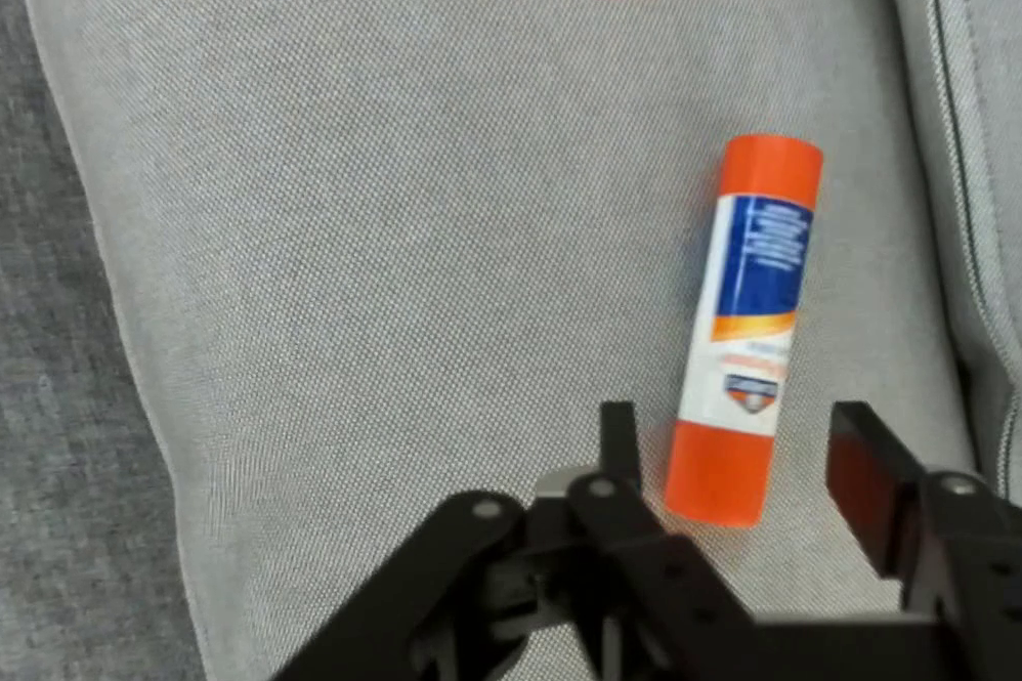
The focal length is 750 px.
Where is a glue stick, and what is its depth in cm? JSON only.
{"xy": [732, 394], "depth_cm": 19.9}
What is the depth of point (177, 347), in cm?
21.1
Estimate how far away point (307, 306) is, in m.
0.20
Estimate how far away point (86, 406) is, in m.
0.34
